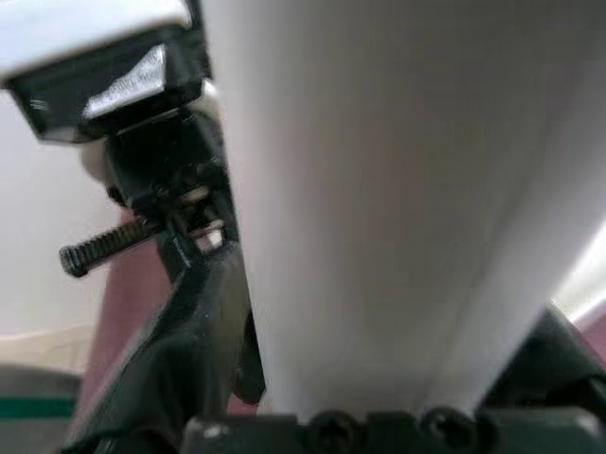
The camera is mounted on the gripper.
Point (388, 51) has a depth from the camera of four centimetres.
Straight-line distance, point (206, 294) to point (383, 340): three centimetres.
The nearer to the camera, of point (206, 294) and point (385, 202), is point (385, 202).
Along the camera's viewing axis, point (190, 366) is six centimetres out.
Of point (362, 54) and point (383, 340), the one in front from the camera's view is point (362, 54).
